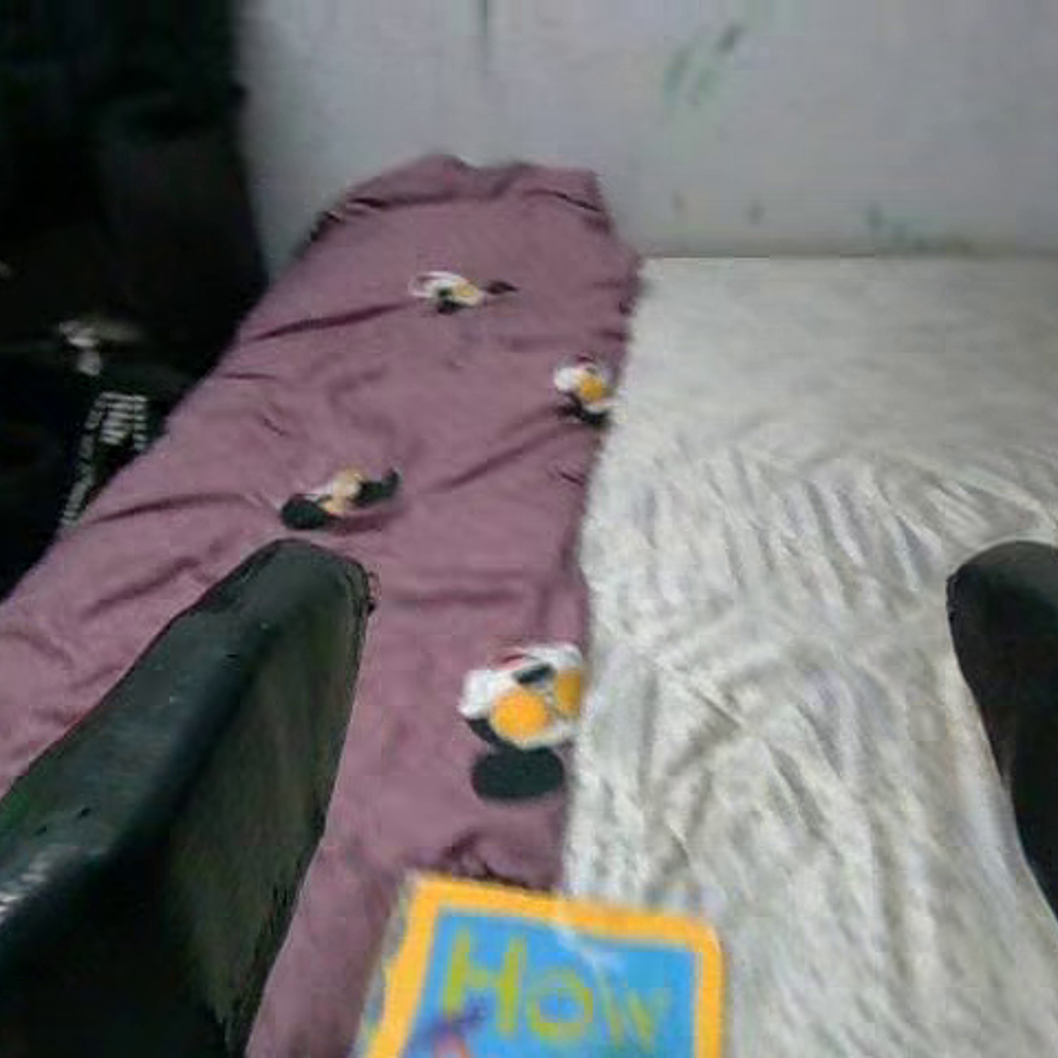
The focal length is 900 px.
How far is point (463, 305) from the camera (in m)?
1.086
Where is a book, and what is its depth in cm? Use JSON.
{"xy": [492, 970], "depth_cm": 41.9}
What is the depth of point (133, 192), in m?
1.012
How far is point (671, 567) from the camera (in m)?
0.701
